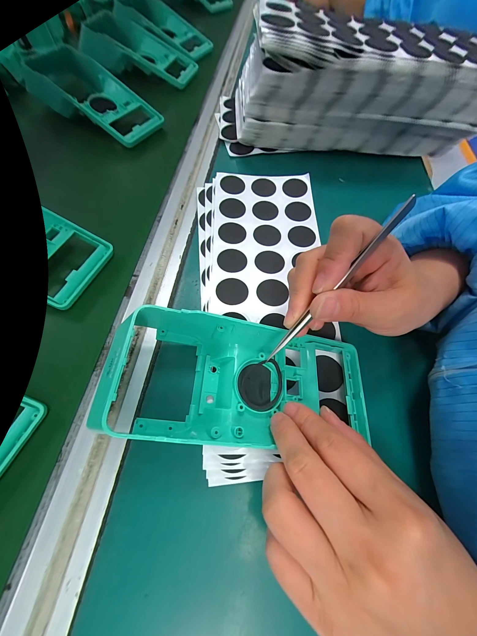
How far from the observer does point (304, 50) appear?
0.238 m

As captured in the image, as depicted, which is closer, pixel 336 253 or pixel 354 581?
pixel 354 581

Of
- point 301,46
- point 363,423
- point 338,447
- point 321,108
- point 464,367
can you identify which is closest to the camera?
point 338,447

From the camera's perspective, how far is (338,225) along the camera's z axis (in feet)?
0.429

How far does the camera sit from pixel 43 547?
14.8 centimetres

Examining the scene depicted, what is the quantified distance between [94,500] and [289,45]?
16.38 inches

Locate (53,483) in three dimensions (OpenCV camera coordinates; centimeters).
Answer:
(-12.7, 11.4, 16.6)

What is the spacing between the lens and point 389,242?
139 millimetres

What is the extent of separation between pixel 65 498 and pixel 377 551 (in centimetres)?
18.1

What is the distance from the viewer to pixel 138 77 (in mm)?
412

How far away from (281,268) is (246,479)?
17.9cm

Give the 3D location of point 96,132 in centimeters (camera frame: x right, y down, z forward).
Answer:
(-19.9, -26.0, 33.7)

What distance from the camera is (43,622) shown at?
5.16 inches

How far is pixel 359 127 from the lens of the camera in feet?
1.004

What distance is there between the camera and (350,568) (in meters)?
0.094

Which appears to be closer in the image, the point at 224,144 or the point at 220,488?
the point at 220,488

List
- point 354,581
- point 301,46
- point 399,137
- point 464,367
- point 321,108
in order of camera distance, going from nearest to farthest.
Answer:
point 354,581, point 464,367, point 301,46, point 321,108, point 399,137

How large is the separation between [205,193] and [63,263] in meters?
0.172

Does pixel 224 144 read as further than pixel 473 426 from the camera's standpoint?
Yes

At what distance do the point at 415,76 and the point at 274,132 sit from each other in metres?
0.155

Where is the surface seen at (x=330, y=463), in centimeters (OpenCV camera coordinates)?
(4.6, 7.2, 12.0)

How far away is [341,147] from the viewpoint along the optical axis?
13.15 inches

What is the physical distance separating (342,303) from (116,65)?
0.561m
